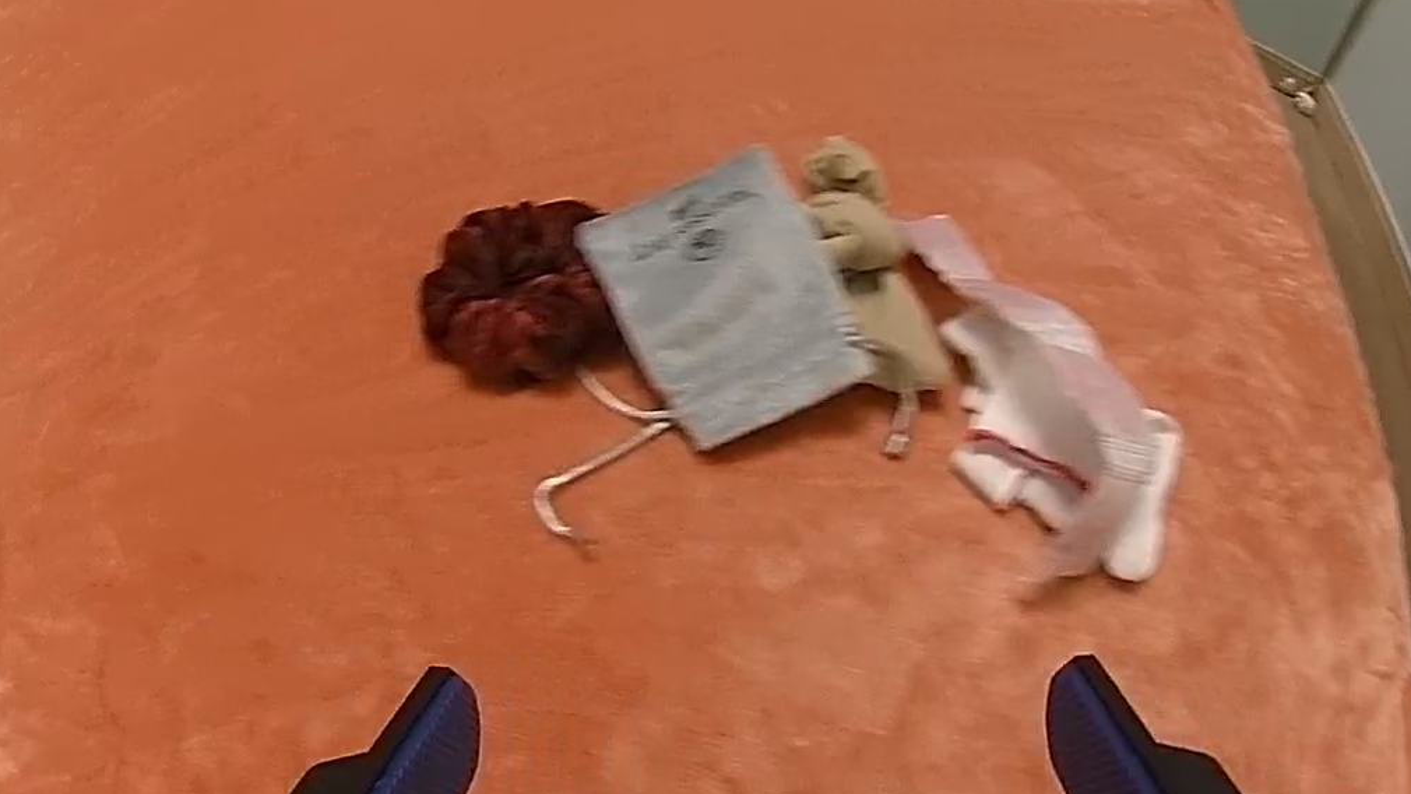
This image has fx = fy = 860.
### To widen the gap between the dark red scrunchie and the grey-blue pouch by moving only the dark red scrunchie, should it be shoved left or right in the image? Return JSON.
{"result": "left"}

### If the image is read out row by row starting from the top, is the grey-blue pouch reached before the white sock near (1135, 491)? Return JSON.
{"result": "yes"}

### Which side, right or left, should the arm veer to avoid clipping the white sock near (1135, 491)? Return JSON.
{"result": "left"}

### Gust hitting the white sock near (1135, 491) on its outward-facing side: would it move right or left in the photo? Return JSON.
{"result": "left"}

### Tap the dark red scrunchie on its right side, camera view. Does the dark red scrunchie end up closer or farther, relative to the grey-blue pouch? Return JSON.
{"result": "farther"}

